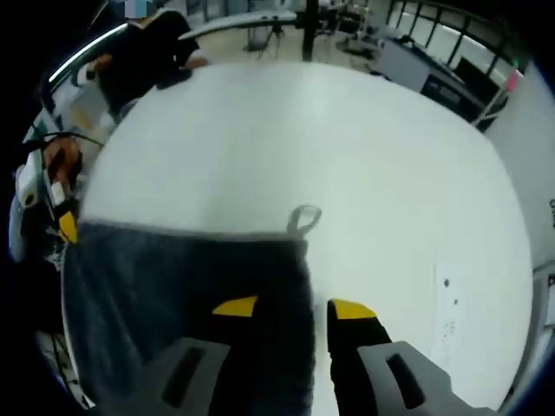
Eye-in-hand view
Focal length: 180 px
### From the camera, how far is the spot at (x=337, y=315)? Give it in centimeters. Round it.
The spot at (x=337, y=315) appears at a camera distance of 9 centimeters.

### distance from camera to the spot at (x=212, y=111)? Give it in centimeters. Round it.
Looking through the camera, the spot at (x=212, y=111) is about 23 centimeters away.

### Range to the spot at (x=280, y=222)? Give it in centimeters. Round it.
From the viewpoint of this photo, the spot at (x=280, y=222) is 16 centimeters away.

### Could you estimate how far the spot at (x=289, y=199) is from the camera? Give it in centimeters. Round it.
From the viewpoint of this photo, the spot at (x=289, y=199) is 17 centimeters away.

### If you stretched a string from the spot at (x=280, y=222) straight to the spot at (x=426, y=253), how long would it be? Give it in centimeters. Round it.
A string stretched from the spot at (x=280, y=222) to the spot at (x=426, y=253) would measure 16 centimeters.

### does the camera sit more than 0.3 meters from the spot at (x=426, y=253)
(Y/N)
N

